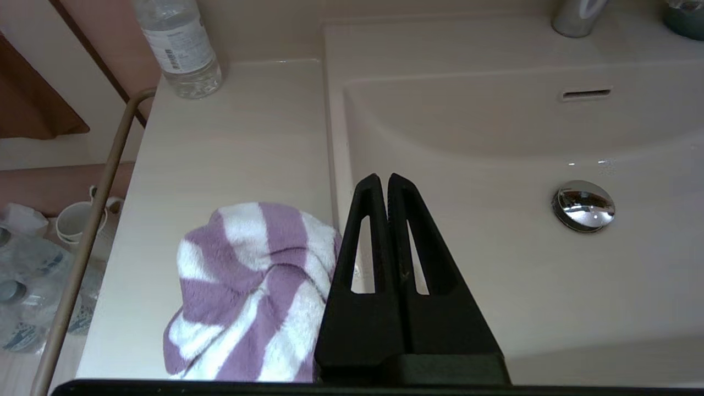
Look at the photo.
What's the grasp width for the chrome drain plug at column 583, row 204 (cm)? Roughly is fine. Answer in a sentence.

The chrome drain plug at column 583, row 204 measures 6 centimeters across.

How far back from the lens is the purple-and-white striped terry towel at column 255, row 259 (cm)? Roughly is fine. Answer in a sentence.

Measured from the camera, the purple-and-white striped terry towel at column 255, row 259 is 26 centimeters away.

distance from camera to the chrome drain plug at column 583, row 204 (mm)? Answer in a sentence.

The estimated depth of the chrome drain plug at column 583, row 204 from the camera is 418 millimeters.

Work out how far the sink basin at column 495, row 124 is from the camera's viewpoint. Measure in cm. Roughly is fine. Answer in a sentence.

Measured from the camera, the sink basin at column 495, row 124 is 45 centimeters away.

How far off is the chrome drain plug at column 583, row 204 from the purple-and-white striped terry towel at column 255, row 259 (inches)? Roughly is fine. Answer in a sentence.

The 3D distance between the purple-and-white striped terry towel at column 255, row 259 and the chrome drain plug at column 583, row 204 comes to 15 inches.

